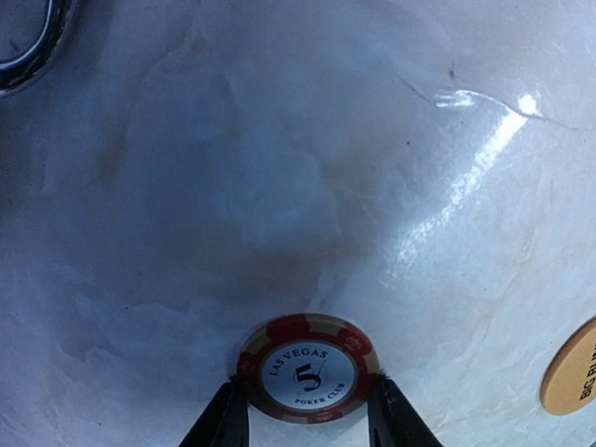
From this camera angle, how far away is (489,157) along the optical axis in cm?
7.4

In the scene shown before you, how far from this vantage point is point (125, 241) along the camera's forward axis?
3.22 inches

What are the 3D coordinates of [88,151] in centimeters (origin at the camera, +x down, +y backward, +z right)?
(-1.8, -7.5, -5.2)

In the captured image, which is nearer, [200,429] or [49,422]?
[200,429]

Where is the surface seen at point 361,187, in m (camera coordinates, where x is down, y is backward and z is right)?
(-0.008, -0.077, 0.014)

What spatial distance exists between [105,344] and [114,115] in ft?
0.22

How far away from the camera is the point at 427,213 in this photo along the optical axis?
0.08 metres

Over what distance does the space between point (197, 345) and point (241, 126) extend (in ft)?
0.20

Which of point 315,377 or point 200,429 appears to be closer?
point 200,429

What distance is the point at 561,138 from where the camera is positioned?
0.237 feet

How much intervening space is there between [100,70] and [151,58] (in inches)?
0.56

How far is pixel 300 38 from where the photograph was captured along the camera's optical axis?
0.07 m

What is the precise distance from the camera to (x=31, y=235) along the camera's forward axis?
0.08 meters

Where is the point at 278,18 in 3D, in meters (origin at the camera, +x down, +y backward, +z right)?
(-0.044, -0.066, -0.004)

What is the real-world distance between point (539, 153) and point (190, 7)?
3.60 inches

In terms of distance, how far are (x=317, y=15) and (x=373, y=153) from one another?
0.109 feet

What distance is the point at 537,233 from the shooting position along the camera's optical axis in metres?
0.08

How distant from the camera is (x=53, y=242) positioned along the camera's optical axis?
8.2 cm

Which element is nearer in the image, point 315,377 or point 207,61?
point 207,61

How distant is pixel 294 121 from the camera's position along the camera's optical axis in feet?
0.24

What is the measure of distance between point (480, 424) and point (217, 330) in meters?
0.10
